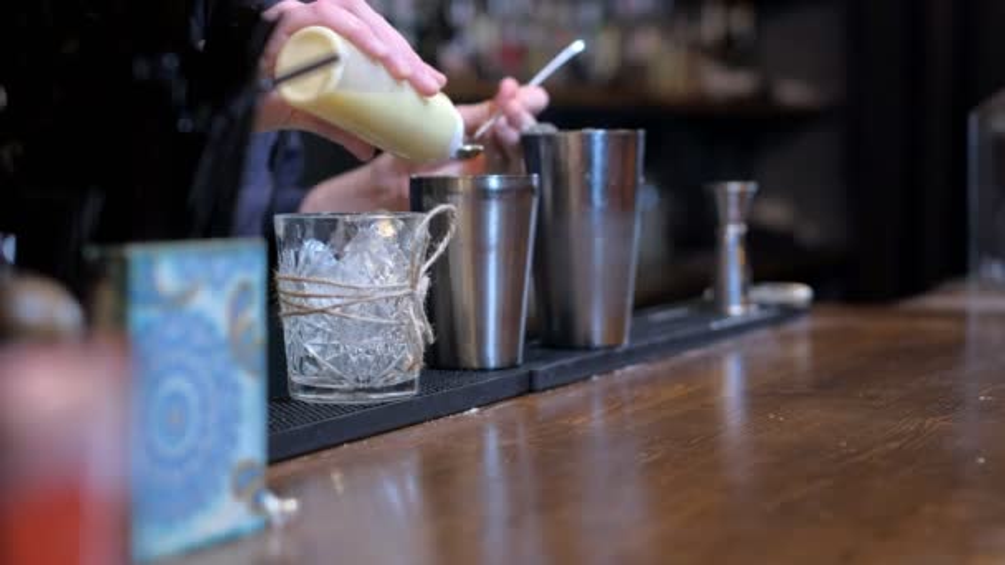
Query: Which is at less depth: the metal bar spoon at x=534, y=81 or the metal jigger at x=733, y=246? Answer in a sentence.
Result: Between the metal jigger at x=733, y=246 and the metal bar spoon at x=534, y=81, the nearer to the camera turns out to be the metal bar spoon.
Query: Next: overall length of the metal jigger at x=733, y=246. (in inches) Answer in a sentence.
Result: Taking its longest dimension, the metal jigger at x=733, y=246 measures about 4.7 inches.
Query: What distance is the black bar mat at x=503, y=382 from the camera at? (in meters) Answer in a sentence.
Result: The z-distance from the camera to the black bar mat at x=503, y=382 is 1.362 meters.
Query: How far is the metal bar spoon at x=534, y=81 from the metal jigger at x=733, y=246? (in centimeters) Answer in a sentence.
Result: From the metal bar spoon at x=534, y=81 to the metal jigger at x=733, y=246 it is 35.6 centimeters.
